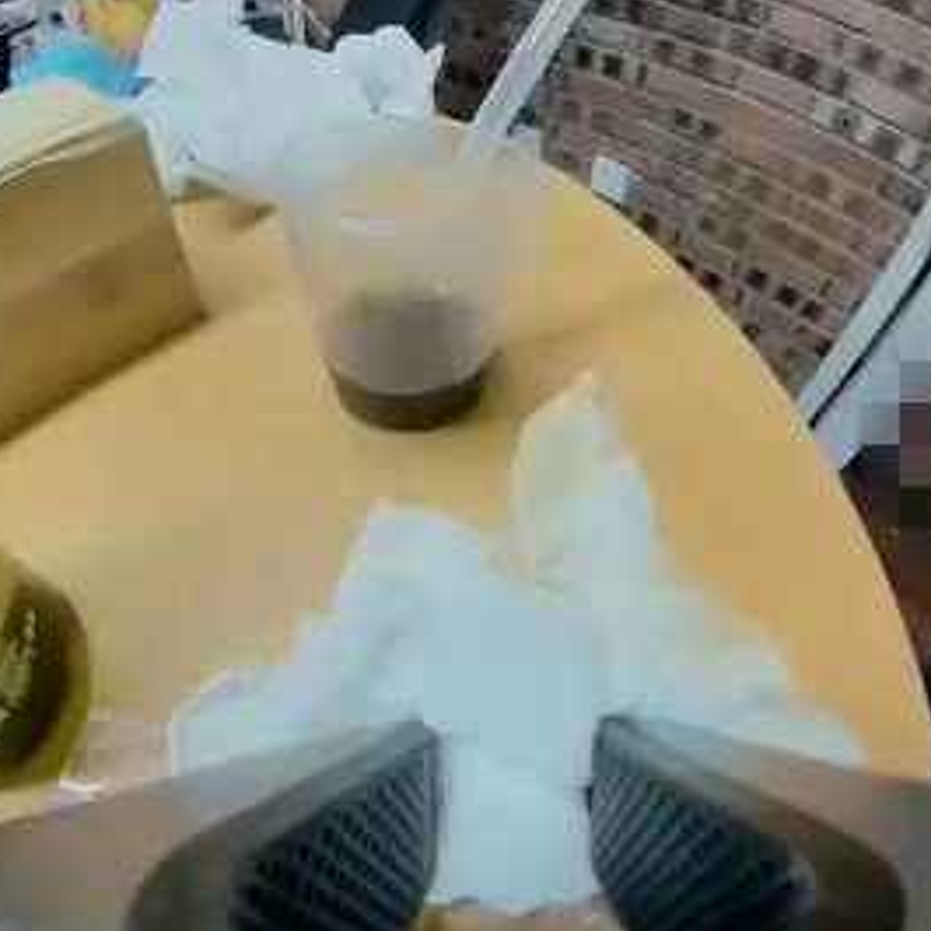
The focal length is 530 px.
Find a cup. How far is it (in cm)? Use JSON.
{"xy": [435, 232], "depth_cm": 12.7}
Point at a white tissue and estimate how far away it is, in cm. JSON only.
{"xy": [236, 103], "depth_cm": 22.3}
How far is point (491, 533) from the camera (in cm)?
15.4
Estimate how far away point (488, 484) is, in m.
0.166
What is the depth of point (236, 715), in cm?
12.0
